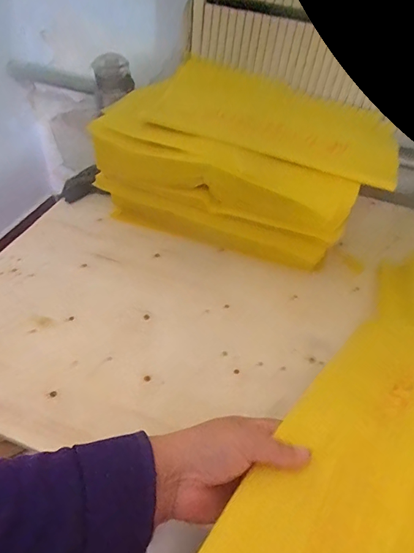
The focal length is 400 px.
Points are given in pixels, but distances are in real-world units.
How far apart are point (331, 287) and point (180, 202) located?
0.856 feet

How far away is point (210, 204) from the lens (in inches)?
23.03

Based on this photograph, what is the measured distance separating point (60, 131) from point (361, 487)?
1109 millimetres

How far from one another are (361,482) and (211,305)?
0.309 metres

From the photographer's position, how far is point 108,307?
539mm

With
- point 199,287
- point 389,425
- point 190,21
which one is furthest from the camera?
point 190,21

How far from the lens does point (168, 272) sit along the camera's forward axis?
602 mm

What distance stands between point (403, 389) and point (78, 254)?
0.474 meters

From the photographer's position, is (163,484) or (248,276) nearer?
(163,484)

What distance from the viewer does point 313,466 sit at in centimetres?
30.0

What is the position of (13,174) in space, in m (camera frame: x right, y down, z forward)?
(-0.507, -0.267, 1.041)

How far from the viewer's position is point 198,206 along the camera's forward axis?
0.592m

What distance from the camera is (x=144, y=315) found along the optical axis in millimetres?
537

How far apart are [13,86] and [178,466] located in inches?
42.83

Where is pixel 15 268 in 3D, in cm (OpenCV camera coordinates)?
(-27.9, -1.2, 58.0)

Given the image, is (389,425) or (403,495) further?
(389,425)

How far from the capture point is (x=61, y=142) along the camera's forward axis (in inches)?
44.57

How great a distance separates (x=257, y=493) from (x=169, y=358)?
9.28 inches

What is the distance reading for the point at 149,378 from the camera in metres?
0.470

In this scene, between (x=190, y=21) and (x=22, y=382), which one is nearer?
(x=22, y=382)

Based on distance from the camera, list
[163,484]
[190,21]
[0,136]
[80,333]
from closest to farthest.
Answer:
[163,484] < [80,333] < [190,21] < [0,136]

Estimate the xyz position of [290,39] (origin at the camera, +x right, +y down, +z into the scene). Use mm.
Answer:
(146, -414, 696)

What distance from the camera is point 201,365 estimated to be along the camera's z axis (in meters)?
0.486
